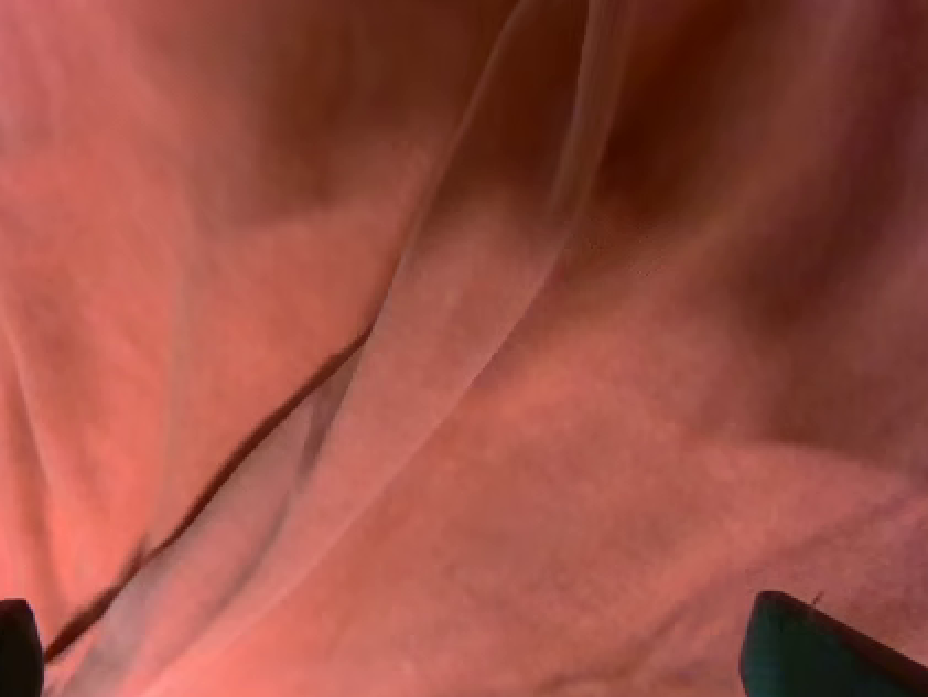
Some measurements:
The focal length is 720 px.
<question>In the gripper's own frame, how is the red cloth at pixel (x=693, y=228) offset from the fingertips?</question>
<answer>right by 2.0 in / up by 1.9 in / forward by 1.8 in</answer>
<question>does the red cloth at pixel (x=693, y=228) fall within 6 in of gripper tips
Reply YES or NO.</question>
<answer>YES</answer>
